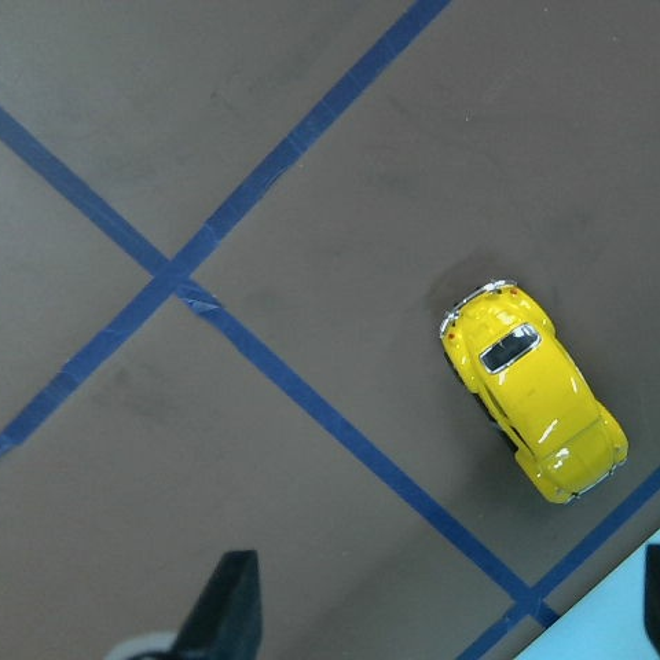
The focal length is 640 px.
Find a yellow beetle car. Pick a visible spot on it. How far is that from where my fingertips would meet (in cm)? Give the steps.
Where the fingertips would meet: pixel (447, 560), depth ≈ 16.0 cm
Yellow beetle car: pixel (505, 354), depth ≈ 26.7 cm
Ahead = object depth − fingertip depth = 26.7 − 16.0 = 10.7 cm
Right of the fingertips ≈ 3.2 cm
Down from the fingertips ≈ -4.8 cm
Total distance = √(ahead² + right² + down²) = √(10.7² + 3.2² + (-4.8)²) = 12.2 cm
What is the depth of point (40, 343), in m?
0.275
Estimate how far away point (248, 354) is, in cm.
28.6
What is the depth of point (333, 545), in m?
0.310
